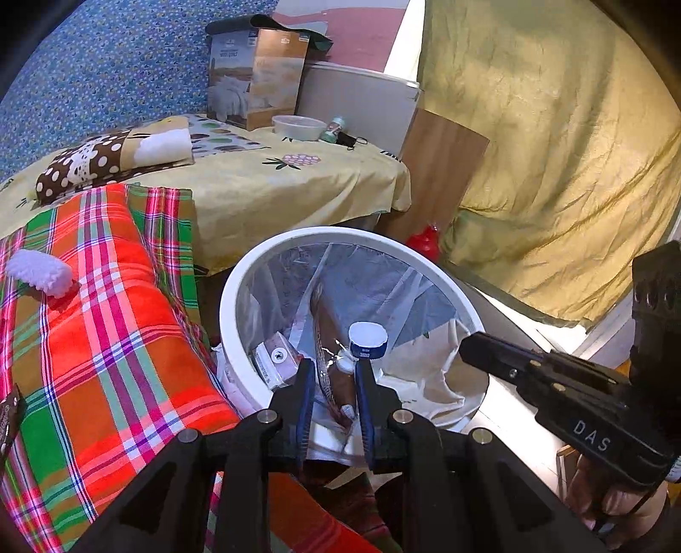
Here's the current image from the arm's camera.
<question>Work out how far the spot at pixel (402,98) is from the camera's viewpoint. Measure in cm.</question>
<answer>76.6 centimetres</answer>
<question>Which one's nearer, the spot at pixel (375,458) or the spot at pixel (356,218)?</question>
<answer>the spot at pixel (375,458)</answer>
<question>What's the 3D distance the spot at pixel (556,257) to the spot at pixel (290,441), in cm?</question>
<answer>112.2 centimetres</answer>
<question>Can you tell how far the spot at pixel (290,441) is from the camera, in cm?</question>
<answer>7.2 centimetres</answer>
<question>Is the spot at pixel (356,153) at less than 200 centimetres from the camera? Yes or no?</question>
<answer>yes</answer>
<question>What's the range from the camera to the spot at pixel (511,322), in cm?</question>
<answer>96.6 centimetres</answer>
